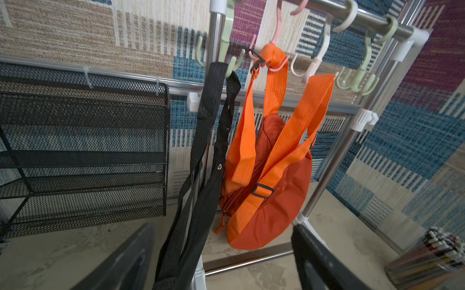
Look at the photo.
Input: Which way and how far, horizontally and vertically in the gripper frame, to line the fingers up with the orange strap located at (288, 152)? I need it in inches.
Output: right by 4.8 in, down by 2.8 in
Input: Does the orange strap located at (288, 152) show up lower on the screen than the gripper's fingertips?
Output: no
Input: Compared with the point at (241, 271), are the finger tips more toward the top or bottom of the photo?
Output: top
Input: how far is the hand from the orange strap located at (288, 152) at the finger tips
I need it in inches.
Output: about 9.8 in
